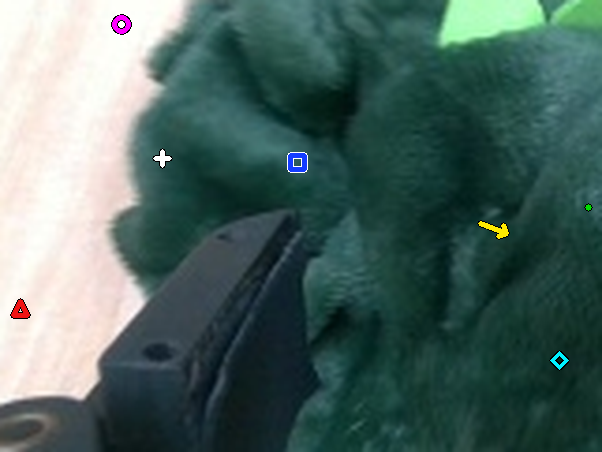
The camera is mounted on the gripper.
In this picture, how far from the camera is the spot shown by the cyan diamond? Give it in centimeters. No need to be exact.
around 10 centimetres
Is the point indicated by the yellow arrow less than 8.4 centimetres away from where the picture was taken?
no
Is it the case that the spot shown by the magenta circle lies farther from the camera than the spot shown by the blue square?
yes
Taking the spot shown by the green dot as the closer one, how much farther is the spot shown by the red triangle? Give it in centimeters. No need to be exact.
around 12 centimetres
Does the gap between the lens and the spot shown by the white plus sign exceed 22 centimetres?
no
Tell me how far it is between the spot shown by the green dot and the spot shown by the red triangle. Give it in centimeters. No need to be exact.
around 17 centimetres
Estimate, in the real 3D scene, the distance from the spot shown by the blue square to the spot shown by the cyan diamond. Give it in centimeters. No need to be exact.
around 7 centimetres
